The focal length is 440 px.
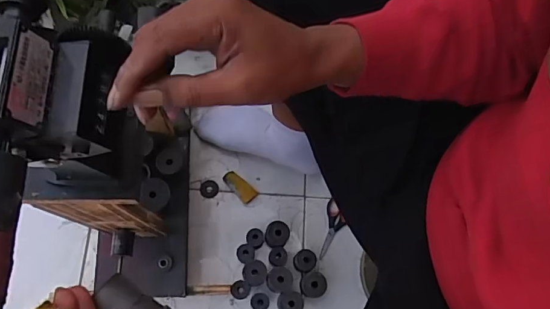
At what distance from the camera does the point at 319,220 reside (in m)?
0.854

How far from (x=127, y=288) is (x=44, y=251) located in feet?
1.977

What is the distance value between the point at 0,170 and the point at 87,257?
1.857 ft

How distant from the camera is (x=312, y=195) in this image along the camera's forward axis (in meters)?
0.868

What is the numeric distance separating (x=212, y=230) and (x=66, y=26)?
49.5 centimetres

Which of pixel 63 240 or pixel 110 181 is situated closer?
pixel 110 181

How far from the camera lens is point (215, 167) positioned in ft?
2.847

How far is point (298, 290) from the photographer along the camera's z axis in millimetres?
813

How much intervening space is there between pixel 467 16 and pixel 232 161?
0.567 m

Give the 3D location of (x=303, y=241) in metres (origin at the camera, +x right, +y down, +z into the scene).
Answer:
(0.054, 0.166, 0.844)

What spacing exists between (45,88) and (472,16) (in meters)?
0.353

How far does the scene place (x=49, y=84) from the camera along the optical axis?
336 millimetres

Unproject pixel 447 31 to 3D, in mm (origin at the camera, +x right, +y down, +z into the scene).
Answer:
(146, -105, 375)

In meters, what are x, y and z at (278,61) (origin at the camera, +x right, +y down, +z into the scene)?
(0.003, -0.065, 0.308)

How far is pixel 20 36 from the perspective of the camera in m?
0.315

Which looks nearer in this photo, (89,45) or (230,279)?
(89,45)

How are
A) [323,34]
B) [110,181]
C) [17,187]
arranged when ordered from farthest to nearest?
[110,181]
[323,34]
[17,187]

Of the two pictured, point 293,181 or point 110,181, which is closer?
point 110,181

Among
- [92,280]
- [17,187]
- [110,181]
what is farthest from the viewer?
[92,280]

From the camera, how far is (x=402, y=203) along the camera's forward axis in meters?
0.515

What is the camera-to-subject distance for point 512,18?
0.388 meters

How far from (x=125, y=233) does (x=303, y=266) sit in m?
0.318

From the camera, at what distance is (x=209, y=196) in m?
0.861
